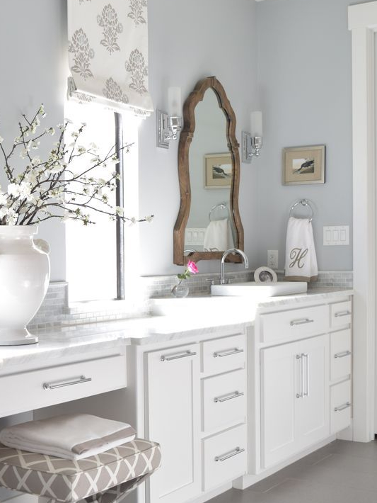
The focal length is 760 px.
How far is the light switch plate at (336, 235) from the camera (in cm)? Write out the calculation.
Edge pixels: (322, 235), (349, 235)
Real span ≈ 15.8 cm
Span in pixels = 349 - 322 = 27 px
Depth = focal length × real span / span in pixels = 760 × 15.8 / 27 = 444.7 cm
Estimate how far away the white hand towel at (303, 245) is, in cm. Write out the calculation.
Edge pixels: (300, 217), (300, 280)
Real span ≈ 36.9 cm
Span in pixels = 280 - 217 = 63 px
Depth = focal length × real span / span in pixels = 760 × 36.9 / 63 = 445.1 cm
